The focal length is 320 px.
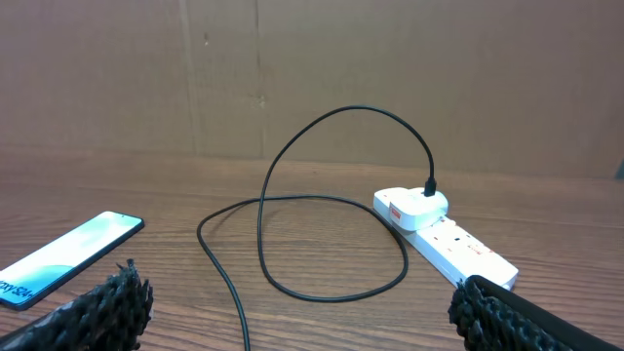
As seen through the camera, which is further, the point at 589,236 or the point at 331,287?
the point at 589,236

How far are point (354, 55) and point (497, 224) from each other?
1.167ft

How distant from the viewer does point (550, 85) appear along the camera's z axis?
1.753ft

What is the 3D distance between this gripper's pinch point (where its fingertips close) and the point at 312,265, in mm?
283

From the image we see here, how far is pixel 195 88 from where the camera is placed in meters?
0.616

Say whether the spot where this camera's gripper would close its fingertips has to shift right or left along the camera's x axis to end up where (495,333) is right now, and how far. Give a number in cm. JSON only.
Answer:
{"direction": "right", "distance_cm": 4.8}

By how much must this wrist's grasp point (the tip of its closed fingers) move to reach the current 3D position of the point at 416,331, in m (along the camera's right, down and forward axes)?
(0.099, 0.110, 0.194)

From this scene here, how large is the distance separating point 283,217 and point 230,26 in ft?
1.176

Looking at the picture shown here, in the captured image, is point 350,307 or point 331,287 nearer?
point 350,307

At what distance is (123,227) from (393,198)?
35.7cm

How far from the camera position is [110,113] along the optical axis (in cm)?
66.1

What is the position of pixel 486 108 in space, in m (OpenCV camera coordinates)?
(0.317, -0.118, 0.563)

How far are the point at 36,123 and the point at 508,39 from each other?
955 mm

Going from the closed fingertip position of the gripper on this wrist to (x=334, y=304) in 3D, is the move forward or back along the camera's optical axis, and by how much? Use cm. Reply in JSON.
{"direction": "forward", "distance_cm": 22.2}

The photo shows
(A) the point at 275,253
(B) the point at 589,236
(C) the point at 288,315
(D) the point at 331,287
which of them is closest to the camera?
(C) the point at 288,315

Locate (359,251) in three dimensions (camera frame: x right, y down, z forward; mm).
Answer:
(62, 95, 392)

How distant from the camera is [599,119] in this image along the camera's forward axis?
547mm

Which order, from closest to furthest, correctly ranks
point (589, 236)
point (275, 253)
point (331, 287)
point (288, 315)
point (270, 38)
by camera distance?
point (288, 315)
point (331, 287)
point (275, 253)
point (589, 236)
point (270, 38)

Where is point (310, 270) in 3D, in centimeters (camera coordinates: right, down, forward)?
(0.2, 11.0, 36.0)

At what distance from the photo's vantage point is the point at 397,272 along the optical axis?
1.173 ft

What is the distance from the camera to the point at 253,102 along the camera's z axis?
614mm

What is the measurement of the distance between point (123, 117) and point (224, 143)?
0.734 feet

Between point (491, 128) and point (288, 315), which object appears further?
point (491, 128)

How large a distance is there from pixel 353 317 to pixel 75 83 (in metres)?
0.703

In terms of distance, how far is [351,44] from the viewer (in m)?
0.549

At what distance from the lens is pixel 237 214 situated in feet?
1.526

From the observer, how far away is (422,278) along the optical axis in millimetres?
350
